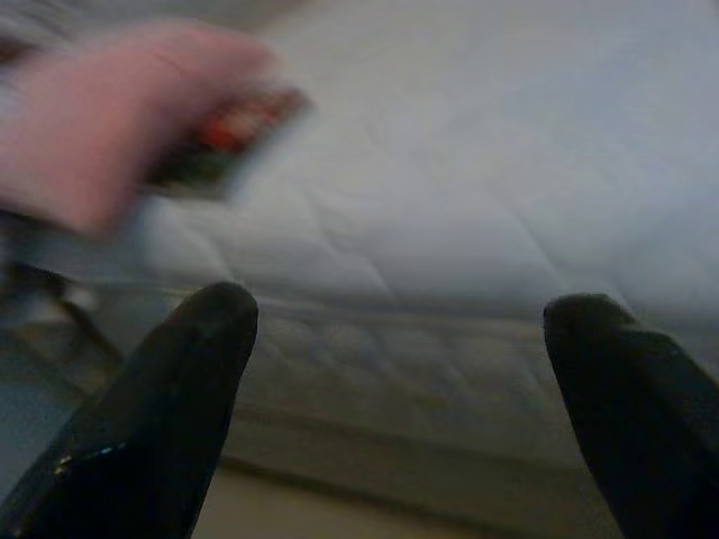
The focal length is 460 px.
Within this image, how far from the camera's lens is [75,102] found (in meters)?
0.519

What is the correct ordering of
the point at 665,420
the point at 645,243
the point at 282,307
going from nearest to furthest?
the point at 665,420, the point at 645,243, the point at 282,307

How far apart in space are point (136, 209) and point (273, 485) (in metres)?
0.592

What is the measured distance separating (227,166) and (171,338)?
1.631 ft

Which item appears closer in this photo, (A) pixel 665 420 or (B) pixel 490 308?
(A) pixel 665 420

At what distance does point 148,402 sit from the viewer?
0.060m

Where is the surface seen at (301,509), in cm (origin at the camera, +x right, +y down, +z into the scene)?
(-11.3, 43.6, 84.5)

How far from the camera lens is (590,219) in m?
0.351

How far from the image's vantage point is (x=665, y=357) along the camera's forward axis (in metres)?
0.070

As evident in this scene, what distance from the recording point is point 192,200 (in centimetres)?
52.7

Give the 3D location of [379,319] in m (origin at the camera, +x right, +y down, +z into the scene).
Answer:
(0.014, 0.044, 0.422)

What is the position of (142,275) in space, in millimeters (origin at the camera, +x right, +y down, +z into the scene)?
(-261, 4, 542)

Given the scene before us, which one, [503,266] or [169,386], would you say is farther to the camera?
[503,266]

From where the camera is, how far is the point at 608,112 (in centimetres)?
41.3

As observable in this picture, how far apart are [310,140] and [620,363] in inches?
20.34

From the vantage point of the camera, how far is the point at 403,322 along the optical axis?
413 millimetres

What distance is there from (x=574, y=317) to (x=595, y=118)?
0.394m

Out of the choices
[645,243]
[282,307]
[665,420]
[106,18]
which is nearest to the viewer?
[665,420]

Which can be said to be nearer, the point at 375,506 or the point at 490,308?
the point at 490,308

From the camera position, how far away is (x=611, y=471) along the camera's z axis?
0.078m

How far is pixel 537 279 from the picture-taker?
1.166 ft

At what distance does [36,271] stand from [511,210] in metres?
0.609

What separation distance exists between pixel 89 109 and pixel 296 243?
0.295 metres
